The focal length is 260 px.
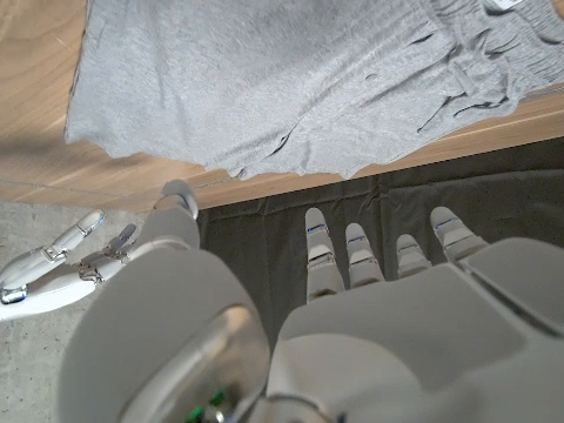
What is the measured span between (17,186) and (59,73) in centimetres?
52.2

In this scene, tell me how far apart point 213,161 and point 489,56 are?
1.360 ft

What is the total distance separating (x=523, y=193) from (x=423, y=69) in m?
0.505

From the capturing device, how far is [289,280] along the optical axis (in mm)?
866

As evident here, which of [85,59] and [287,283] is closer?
[85,59]

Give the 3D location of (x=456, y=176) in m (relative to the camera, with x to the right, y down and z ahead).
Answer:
(0.439, -0.079, 0.646)

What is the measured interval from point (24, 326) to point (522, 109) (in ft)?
4.071

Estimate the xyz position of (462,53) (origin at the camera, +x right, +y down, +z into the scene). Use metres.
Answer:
(0.177, -0.142, 0.257)

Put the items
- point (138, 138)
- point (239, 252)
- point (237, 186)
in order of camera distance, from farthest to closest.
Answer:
point (239, 252) > point (237, 186) > point (138, 138)

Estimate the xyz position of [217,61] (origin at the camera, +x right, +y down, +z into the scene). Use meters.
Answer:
(-0.060, -0.130, 0.255)

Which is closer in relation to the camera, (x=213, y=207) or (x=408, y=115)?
(x=408, y=115)

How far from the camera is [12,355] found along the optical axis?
2.331ft

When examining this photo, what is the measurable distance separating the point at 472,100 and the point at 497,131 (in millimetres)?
264

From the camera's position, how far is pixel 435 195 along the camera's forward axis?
666mm

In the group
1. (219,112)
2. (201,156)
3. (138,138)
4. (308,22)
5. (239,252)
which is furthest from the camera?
(239,252)

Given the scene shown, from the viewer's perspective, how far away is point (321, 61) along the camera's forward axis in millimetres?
267

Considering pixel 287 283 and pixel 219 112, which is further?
pixel 287 283

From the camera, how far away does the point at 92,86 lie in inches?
11.21

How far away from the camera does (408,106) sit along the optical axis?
341 millimetres

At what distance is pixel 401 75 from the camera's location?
0.944ft

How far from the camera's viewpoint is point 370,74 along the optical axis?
286 mm

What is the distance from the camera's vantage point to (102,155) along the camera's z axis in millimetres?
484

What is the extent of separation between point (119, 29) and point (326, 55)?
0.180 m
